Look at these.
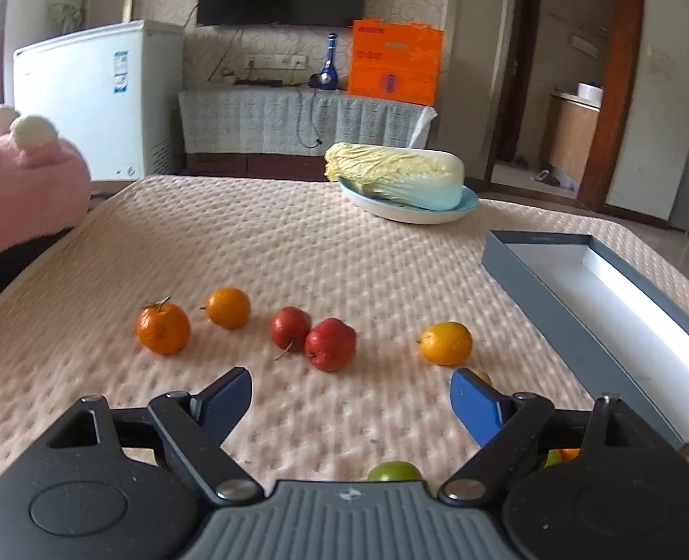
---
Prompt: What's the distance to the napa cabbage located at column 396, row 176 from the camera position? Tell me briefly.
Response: Estimated at 0.496 m.

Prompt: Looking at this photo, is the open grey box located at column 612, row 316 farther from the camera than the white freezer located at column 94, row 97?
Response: nope

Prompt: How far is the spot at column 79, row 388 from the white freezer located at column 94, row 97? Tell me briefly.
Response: Looks like 1.731 m.

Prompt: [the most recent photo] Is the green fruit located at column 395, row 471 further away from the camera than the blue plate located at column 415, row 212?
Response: nope

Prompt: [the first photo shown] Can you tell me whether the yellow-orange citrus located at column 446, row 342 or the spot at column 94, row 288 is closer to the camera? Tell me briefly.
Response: The yellow-orange citrus located at column 446, row 342 is nearer.

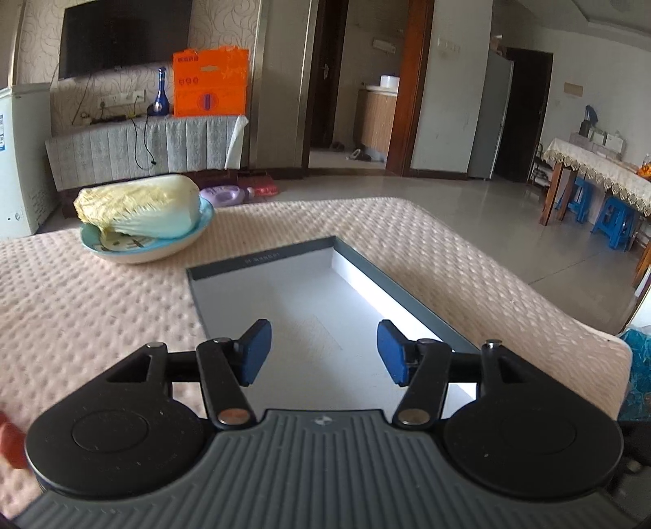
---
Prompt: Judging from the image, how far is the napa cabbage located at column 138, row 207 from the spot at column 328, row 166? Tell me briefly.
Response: 2.401 m

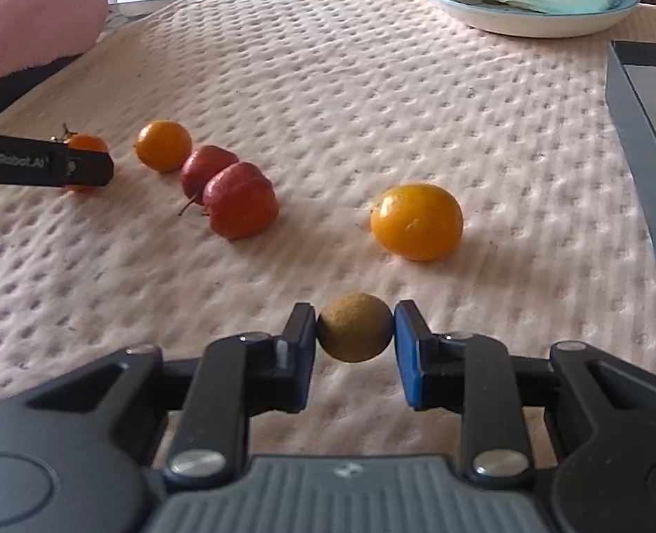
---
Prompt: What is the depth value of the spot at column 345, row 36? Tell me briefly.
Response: I'd say 0.408 m.

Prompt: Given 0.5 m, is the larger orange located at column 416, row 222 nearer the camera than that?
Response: yep

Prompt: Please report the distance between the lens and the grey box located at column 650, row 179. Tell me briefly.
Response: It's roughly 0.195 m from the lens.

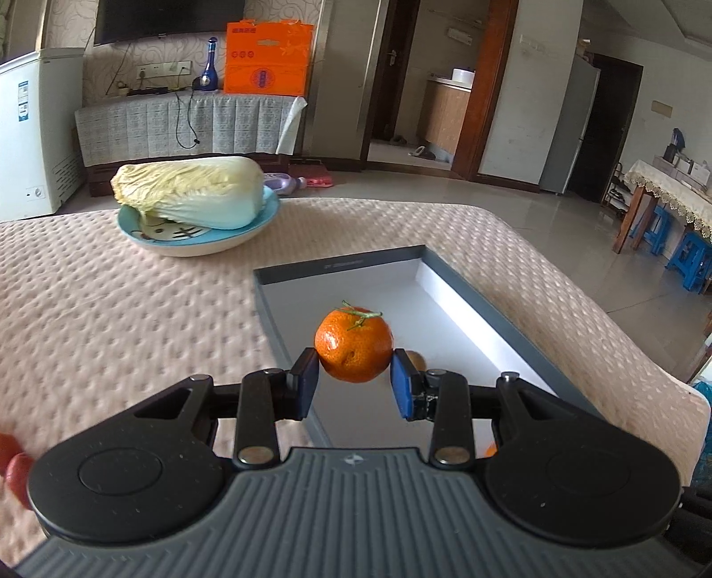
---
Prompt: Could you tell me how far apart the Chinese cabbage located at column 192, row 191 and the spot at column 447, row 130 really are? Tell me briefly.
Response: That's roughly 3.005 m.

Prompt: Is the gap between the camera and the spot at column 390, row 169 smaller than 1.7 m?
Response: nope

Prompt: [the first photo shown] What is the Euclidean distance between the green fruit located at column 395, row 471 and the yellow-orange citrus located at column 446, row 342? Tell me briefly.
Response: 0.113 m or so.

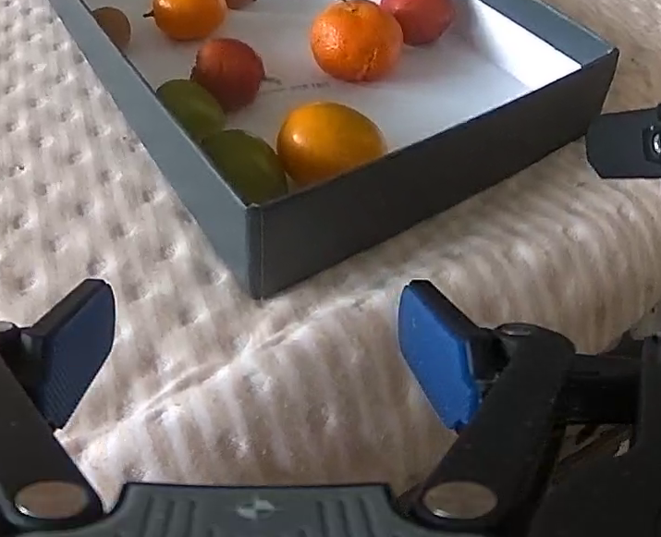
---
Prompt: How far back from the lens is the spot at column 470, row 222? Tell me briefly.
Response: About 0.241 m from the camera.

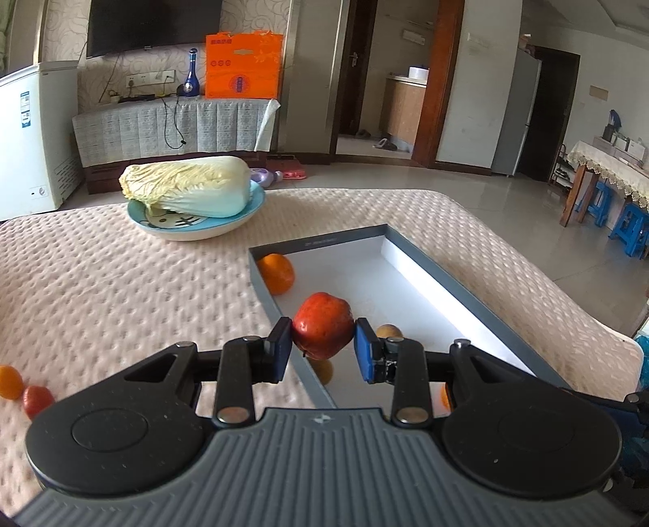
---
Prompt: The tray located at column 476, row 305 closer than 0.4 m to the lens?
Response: yep

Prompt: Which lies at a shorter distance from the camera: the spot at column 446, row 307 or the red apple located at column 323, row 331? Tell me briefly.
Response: That would be the red apple located at column 323, row 331.

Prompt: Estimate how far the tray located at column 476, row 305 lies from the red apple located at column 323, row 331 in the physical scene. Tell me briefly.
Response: They're about 0.189 m apart.

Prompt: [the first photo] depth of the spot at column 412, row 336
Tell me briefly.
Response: Estimated at 0.298 m.

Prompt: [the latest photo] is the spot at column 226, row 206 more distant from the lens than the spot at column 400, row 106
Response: nope

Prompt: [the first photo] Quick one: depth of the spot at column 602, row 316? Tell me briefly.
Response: Around 0.340 m.

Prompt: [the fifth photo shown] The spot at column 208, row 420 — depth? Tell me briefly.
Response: Maybe 0.177 m.

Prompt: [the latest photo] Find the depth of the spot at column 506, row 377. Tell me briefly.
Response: That's 0.070 m.

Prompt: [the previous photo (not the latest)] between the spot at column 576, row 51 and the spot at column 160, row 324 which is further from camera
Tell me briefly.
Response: Looks like the spot at column 576, row 51.

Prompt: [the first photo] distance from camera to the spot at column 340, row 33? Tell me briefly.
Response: It's 1.754 m away.

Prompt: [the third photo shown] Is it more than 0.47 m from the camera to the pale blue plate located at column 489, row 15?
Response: nope

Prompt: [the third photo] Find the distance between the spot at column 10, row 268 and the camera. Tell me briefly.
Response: The camera is 0.250 m from the spot at column 10, row 268.

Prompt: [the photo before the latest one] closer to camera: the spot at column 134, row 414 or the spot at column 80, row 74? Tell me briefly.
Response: It looks like the spot at column 134, row 414 is nearer.

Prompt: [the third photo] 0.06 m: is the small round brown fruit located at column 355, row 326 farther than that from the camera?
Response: yep

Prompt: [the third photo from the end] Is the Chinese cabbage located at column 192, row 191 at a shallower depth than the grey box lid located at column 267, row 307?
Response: nope

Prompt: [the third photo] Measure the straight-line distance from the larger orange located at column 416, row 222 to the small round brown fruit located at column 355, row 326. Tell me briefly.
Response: Around 0.079 m, point to point.

